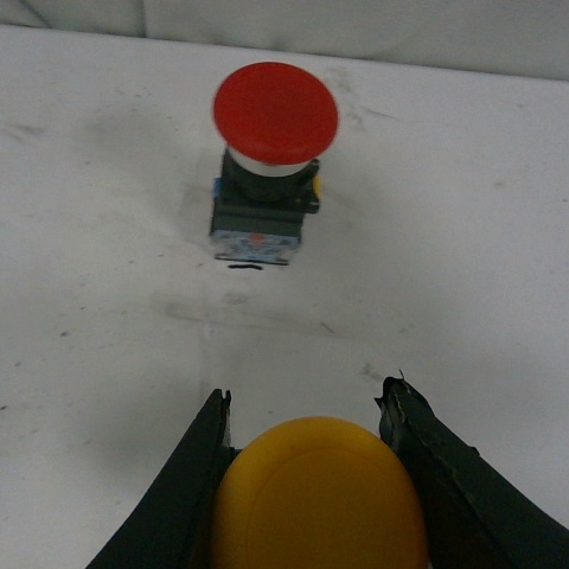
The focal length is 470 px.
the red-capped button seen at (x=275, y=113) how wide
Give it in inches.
about 1.5 inches
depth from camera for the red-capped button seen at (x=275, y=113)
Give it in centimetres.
about 14.0 centimetres
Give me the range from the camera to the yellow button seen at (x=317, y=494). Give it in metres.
about 0.075 metres
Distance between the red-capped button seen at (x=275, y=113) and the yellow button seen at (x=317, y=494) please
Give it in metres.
about 0.107 metres
